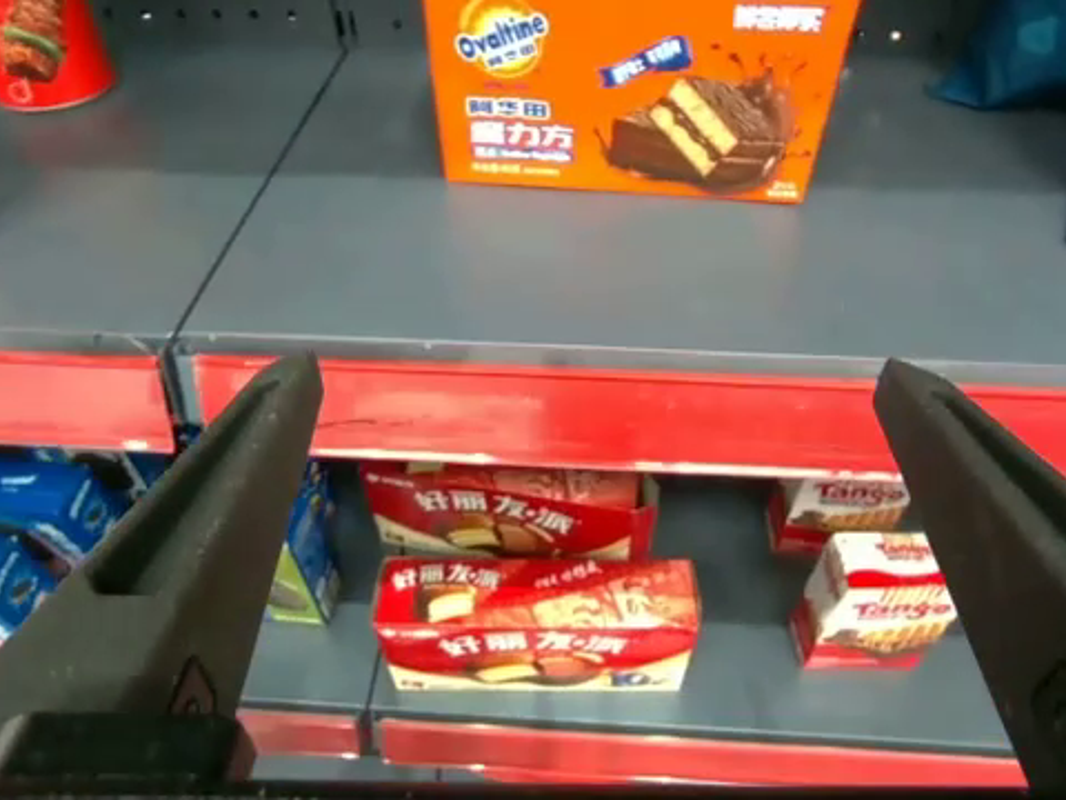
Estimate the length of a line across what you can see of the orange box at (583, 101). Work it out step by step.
Physical size ≈ 17.2 cm
Edges: (436, 101), (831, 101)
Size in pixels = 831 - 436 = 395 px
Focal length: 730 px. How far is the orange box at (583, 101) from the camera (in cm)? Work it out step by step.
Distance = focal length · physical size / size in pixels = 730 · 17.2 / 395 = 31.8 cm
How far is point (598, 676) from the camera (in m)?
0.567
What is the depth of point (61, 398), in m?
0.290
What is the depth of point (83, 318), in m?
0.294
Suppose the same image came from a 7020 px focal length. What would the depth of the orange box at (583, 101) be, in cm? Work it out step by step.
Distance = focal length · physical size / size in pixels = 7020 · 17.2 / 395 = 305.7 cm
